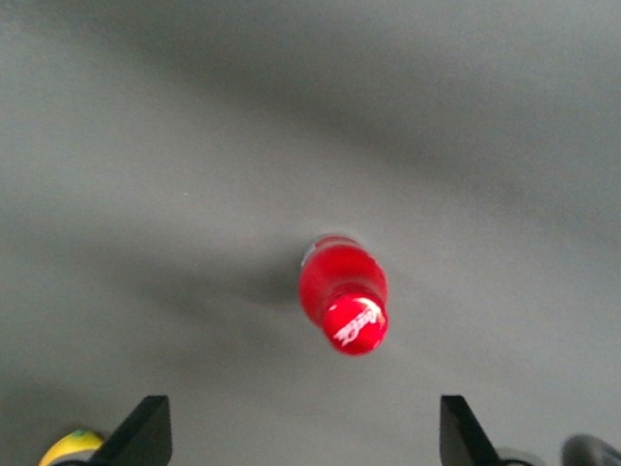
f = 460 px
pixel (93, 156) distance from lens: 0.36 metres
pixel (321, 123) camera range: 0.36 metres
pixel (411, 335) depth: 0.37 metres
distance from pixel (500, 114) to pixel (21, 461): 0.48 metres
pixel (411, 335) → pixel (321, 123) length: 0.19 metres
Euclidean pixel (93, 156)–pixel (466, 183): 0.30 metres
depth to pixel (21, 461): 0.36 metres
